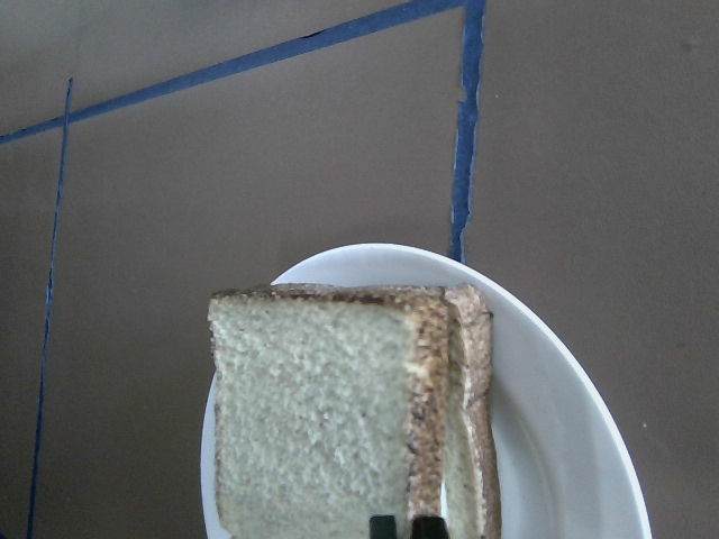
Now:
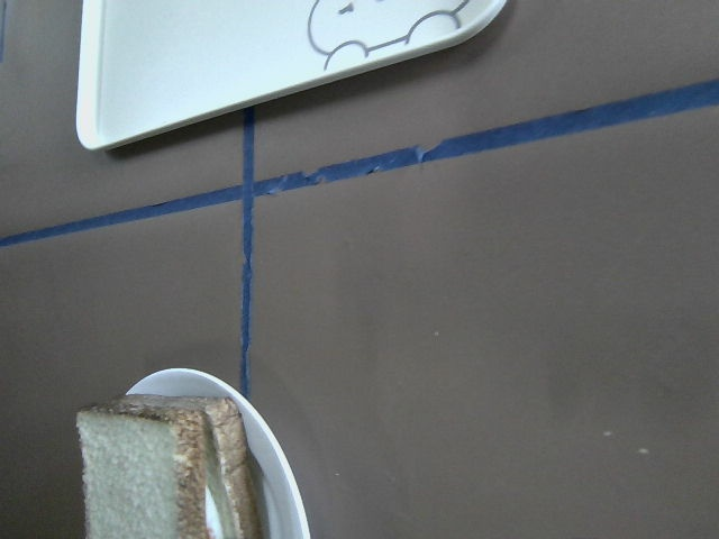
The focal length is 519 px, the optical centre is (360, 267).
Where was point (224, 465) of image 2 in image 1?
[467, 391]
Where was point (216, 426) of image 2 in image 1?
[464, 325]
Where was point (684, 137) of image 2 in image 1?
out of view
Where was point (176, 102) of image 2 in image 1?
out of view
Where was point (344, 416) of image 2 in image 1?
[666, 330]
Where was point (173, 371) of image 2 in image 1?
[358, 248]
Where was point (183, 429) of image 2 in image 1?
[426, 322]
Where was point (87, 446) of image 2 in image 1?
[222, 349]
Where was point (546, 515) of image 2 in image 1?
out of view
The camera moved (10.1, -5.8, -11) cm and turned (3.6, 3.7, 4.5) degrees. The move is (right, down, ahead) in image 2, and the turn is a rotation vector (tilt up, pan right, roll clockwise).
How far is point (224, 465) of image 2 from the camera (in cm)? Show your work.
In image 1: (467, 391)
Lens distortion: small
Without the rotation = (467, 391) rotated by (-3.6, -3.7, -4.5) degrees = (445, 417)
Shift in x = 445 - 224 = 221 px
Pixels from centre = 445 - 360 = 85 px
Depth = (focal length * move right - pixels from centre * move ahead) / shift = (519 * 10.1 - 85 * (-11)) / 221 = (5241.9 - (-935)) / 221 = 6176.9 / 221 = 27.9 cm
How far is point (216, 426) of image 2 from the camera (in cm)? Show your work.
In image 1: (464, 325)
Lens distortion: small
Without the rotation = (464, 325) rotated by (-3.6, -3.7, -4.5) degrees = (436, 350)
Shift in x = 436 - 216 = 220 px
Pixels from centre = 436 - 360 = 76 px
Depth = (focal length * move right - pixels from centre * move ahead) / shift = (519 * 10.1 - 76 * (-11)) / 220 = (5241.9 - (-836)) / 220 = 6077.9 / 220 = 27.6 cm
